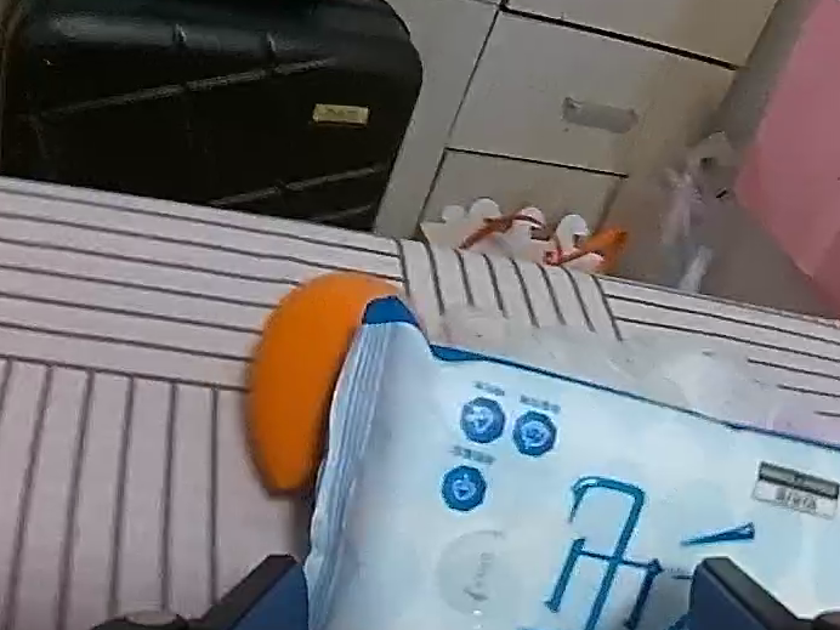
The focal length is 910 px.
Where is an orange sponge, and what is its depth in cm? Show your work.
Pixel: (311, 329)
Edges: (259, 468), (348, 272)
Apparent span = sqrt((348 - 259)^2 + (468 - 272)^2) = 215 px
Real span: about 4.8 cm
Distance from the camera = focal length * real span / apparent span = 910 * 4.8 / 215 = 20.3 cm
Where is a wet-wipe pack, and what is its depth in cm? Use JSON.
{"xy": [514, 526], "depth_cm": 15.8}
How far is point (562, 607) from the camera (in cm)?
16.0
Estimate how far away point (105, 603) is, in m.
0.160
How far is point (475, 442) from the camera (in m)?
0.158
